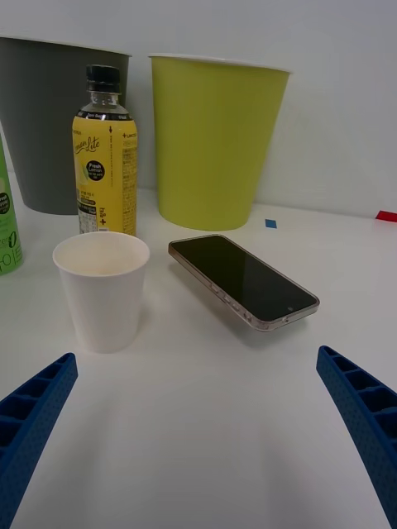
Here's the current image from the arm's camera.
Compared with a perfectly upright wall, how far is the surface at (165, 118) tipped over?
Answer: approximately 6 degrees
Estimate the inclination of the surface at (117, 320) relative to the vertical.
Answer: approximately 8 degrees
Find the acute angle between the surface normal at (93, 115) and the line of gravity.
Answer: approximately 43 degrees
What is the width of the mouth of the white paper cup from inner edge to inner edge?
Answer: approximately 6.4 cm
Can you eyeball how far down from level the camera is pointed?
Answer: approximately 30 degrees
